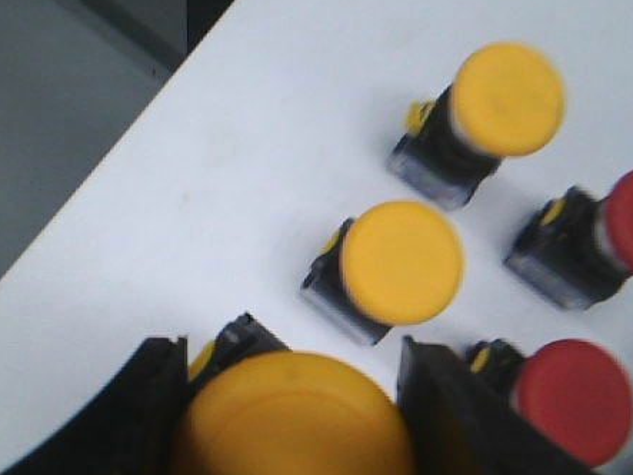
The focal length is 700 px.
> how far away is the surface at (82, 326) from the surface at (349, 115)
[cm]
13.9
> Distance of the surface at (82, 326) from the lens? [cm]
26.5
> Is it the surface at (36, 474) or the surface at (563, 369) that's closer to the camera?
surface at (36, 474)
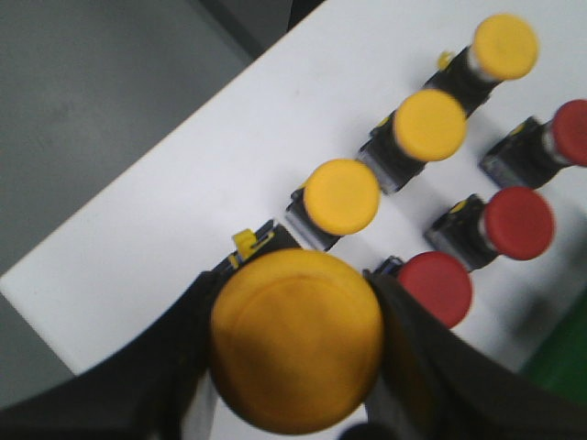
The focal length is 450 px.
> how far away is the surface at (116, 262) from the surface at (244, 113)
[cm]
12.5
> Distance of the surface at (15, 149) from the lens? [cm]
103.5
> Is it the surface at (244, 113) or the surface at (288, 263) that's closer to the camera?
surface at (288, 263)
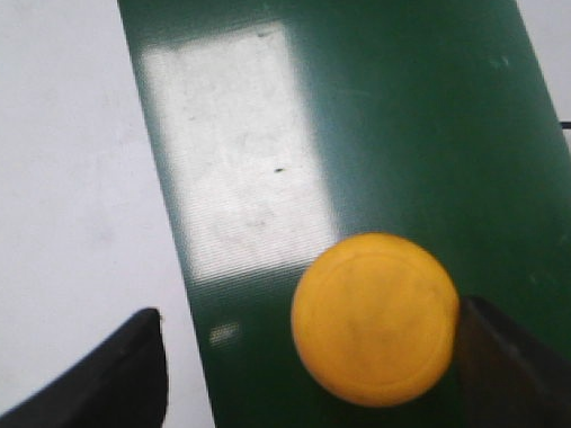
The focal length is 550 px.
> how far away is the surface at (210, 354) from the surface at (195, 404)
[cm]
7.9
> Distance of the surface at (285, 303) from the lens? [cm]
19.8
> Is it the surface at (266, 83) or the surface at (88, 355) that's closer to the camera?
surface at (88, 355)
